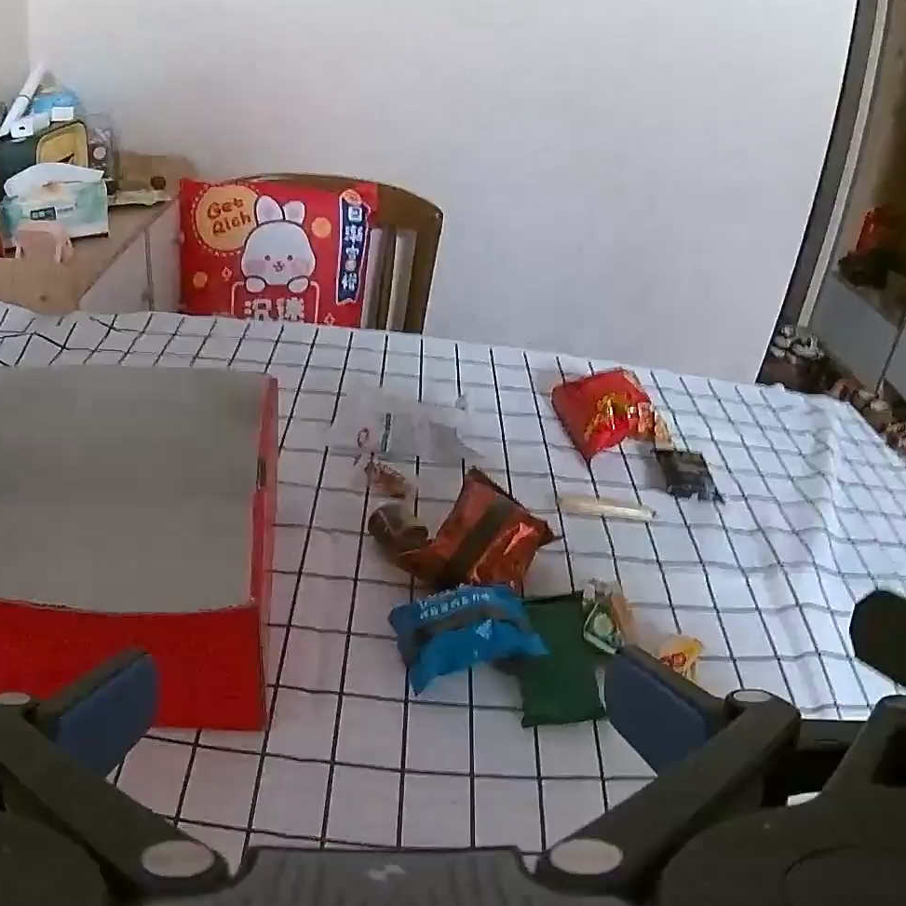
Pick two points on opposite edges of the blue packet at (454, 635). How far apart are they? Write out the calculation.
Actual size ≈ 7.8 cm
Opposite edges: (400, 652), (526, 613)
Apparent size = √((526 − 400)² + (652 − 613)²) = 132 px
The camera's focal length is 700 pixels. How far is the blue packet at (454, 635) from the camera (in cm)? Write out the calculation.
Distance = focal length × actual size ÷ apparent size = 700 × 7.8 ÷ 132 = 41.4 cm
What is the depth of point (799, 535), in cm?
53.2
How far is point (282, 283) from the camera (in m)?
1.159
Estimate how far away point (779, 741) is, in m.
0.078
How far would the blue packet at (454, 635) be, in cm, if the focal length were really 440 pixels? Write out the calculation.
Distance = focal length × actual size ÷ apparent size = 440 × 7.8 ÷ 132 = 26.0 cm
